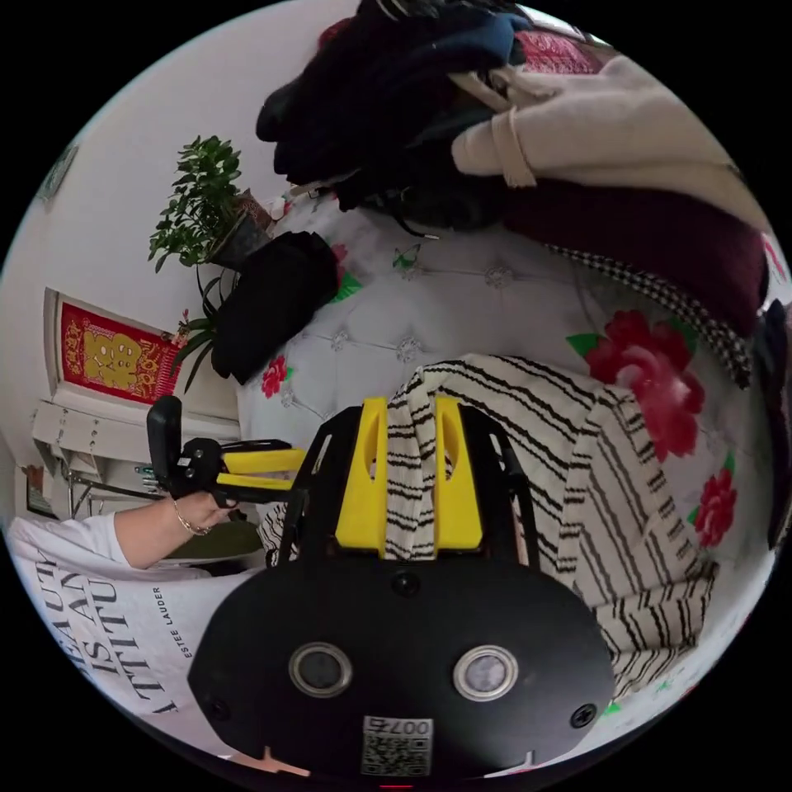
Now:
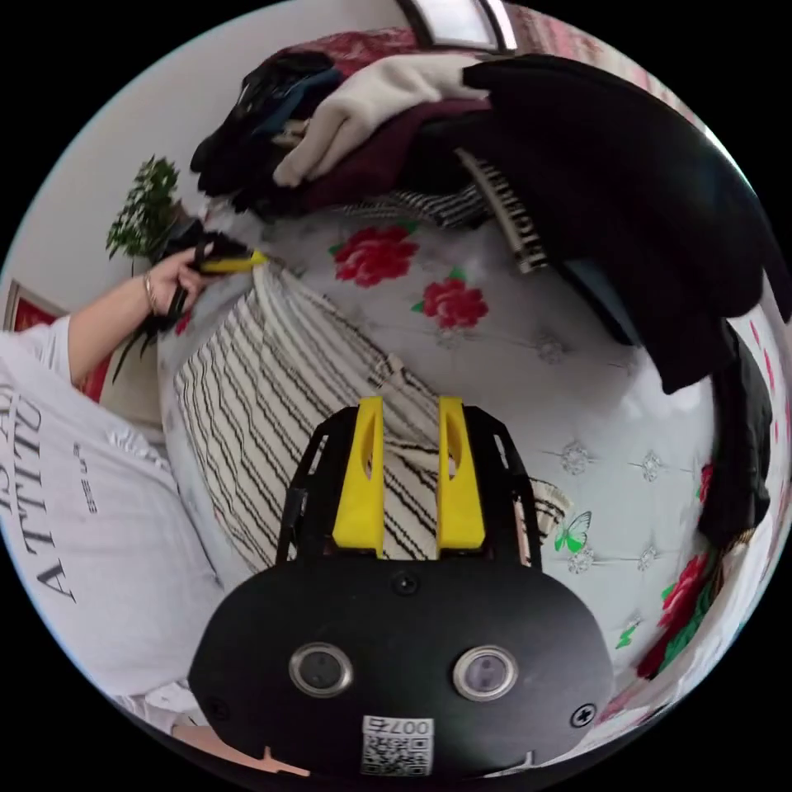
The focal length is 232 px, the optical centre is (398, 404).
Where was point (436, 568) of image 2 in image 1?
on the gripper
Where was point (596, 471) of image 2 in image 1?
out of view
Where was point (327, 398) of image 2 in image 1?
[605, 626]
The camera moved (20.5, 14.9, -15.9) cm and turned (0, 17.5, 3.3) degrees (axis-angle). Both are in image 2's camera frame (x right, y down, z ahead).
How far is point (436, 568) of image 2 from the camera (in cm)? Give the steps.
Match in image 1: it moves with the camera, so can't triangulate
Estimated depth: about 4.7 cm
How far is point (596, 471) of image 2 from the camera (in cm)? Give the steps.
Match in image 1: out of view, so can't triangulate
Estimated depth: about 18.4 cm
